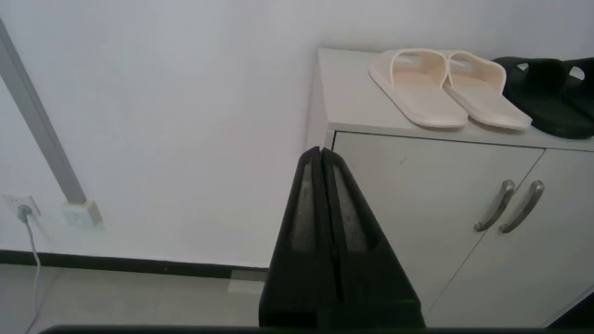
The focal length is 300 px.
depth to point column 454, row 38: 53 centimeters
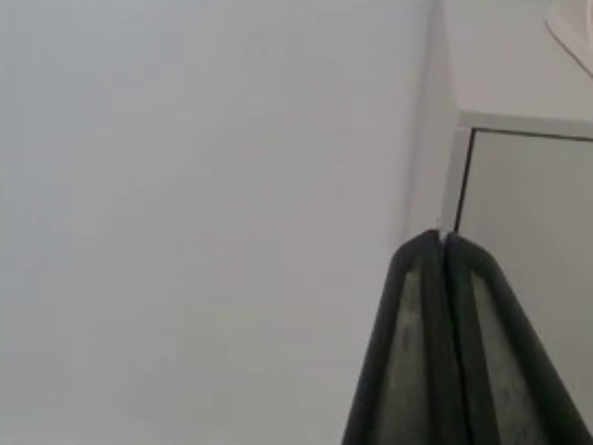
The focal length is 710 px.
depth to point column 554, row 51: 44 centimeters
